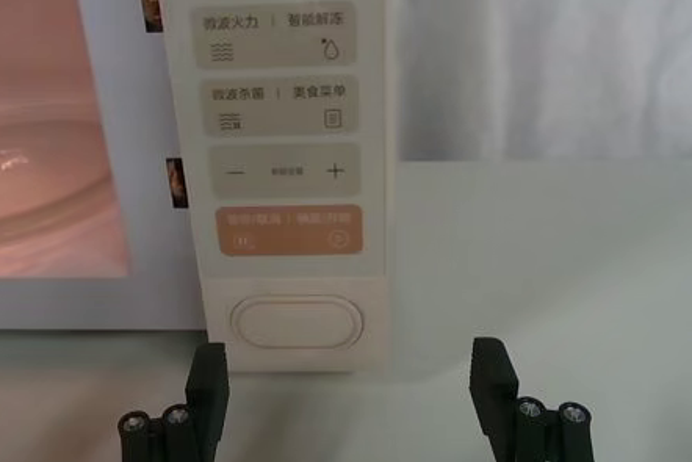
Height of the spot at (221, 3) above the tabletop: 18 centimeters
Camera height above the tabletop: 22 centimeters
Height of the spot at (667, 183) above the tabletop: 0 centimeters
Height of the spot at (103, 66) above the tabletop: 16 centimeters
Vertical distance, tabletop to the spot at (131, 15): 18 centimeters
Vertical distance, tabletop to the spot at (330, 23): 17 centimeters
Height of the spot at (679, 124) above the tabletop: 0 centimeters
